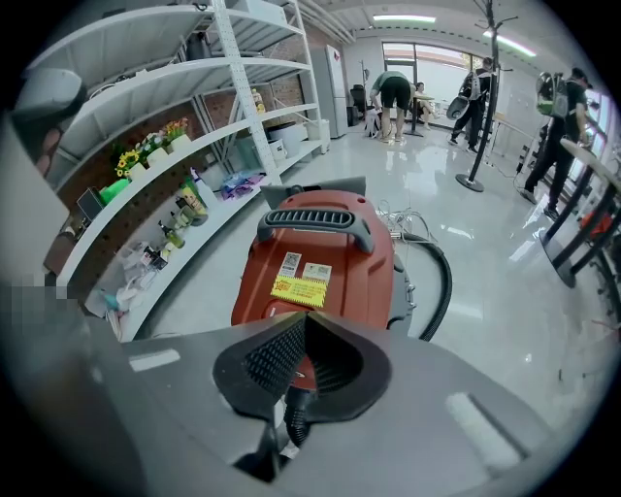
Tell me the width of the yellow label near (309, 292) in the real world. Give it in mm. My estimate is 25 mm.
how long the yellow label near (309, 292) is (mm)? Estimated 57 mm.
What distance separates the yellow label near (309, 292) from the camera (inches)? 5.8 in from the camera.
